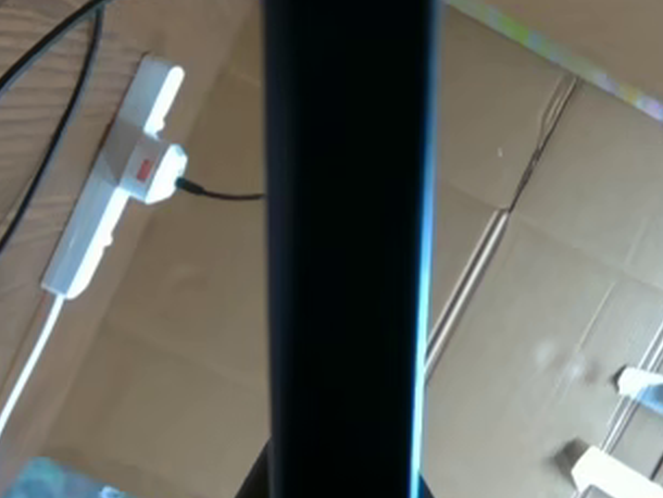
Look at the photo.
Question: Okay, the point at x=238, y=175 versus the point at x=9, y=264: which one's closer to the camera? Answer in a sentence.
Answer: Of the point at x=238, y=175 and the point at x=9, y=264, nearest the camera position is the point at x=9, y=264.

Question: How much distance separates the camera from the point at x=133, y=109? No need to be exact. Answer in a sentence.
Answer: The estimated depth of the point at x=133, y=109 from the camera is 54 cm.

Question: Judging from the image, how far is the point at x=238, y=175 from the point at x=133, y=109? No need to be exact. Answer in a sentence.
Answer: The point at x=133, y=109 lies at a distance from the point at x=238, y=175 of about 43 cm.

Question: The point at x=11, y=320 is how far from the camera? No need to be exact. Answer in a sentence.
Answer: The point at x=11, y=320 sits 54 cm from the camera.

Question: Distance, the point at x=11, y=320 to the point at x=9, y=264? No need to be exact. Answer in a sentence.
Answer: The Euclidean distance from the point at x=11, y=320 to the point at x=9, y=264 measures 9 cm.

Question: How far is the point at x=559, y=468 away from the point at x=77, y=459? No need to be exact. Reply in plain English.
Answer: Straight-line distance, the point at x=559, y=468 to the point at x=77, y=459: 70 cm.

